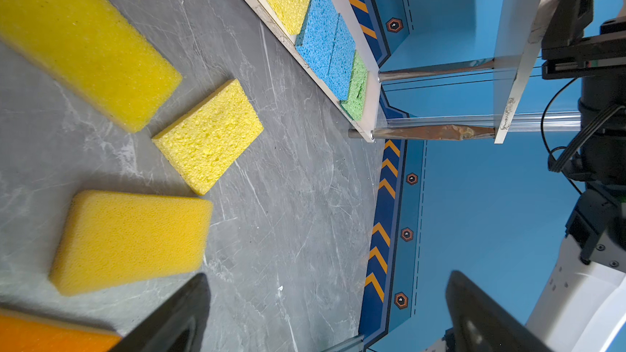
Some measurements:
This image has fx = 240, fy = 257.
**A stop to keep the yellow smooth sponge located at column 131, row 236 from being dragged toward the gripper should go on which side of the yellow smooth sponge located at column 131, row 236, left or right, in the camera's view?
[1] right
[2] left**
1

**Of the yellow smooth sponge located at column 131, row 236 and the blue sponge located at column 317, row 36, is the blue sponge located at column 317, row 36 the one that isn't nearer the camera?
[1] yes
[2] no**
1

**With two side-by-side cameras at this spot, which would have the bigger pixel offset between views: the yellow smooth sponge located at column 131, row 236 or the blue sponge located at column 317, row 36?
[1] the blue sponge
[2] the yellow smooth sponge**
2

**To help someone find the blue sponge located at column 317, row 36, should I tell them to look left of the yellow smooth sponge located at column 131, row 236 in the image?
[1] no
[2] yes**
1

